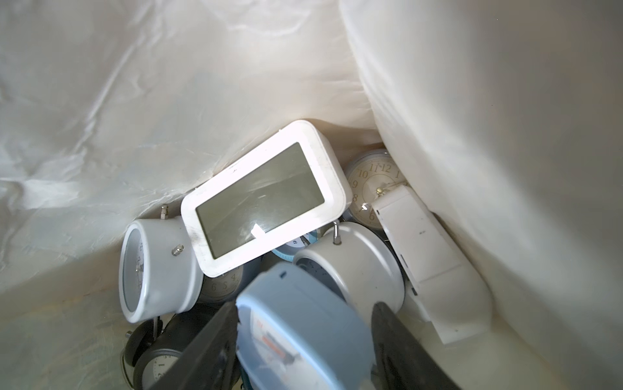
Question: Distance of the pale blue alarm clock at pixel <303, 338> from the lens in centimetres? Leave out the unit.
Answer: 9.4

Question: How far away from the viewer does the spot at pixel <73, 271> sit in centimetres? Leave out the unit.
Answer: 19.9

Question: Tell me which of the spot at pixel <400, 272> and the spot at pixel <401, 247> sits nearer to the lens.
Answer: spot at pixel <401, 247>

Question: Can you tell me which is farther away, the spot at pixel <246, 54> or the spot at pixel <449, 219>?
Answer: spot at pixel <449, 219>

